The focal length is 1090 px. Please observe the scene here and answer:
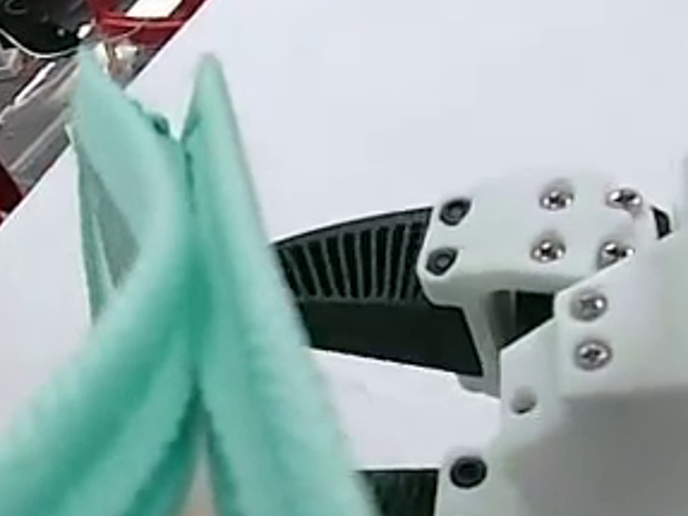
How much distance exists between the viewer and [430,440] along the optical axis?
1.388 ft

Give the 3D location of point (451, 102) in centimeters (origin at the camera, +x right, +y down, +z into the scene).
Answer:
(5.1, -7.5, 54.9)

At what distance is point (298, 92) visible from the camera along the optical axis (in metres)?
0.573

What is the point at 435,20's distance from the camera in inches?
23.39

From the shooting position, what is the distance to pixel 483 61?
1.857ft

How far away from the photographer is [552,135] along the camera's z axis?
0.524 m

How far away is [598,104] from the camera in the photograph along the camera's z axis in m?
0.532

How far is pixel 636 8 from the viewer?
0.572m

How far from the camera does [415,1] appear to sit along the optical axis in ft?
1.989

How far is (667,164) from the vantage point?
1.641ft
